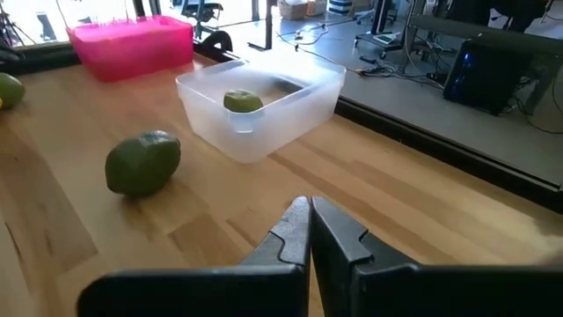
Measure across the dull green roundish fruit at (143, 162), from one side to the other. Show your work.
Actual size ≈ 5.3 cm
Opposite edges: (139, 137), (148, 194)
Size in the image = √((148 − 139)² + (194 − 137)²) = 58 px
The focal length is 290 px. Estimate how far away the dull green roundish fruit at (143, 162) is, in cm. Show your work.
Distance = focal length × actual size ÷ size in the image = 290 × 5.3 ÷ 58 = 26.5 cm
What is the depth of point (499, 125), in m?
2.237
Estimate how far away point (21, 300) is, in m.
0.189
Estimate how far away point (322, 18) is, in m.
5.077
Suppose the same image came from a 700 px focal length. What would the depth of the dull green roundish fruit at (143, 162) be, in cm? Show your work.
Distance = focal length × actual size ÷ size in the image = 700 × 5.3 ÷ 58 = 64.0 cm
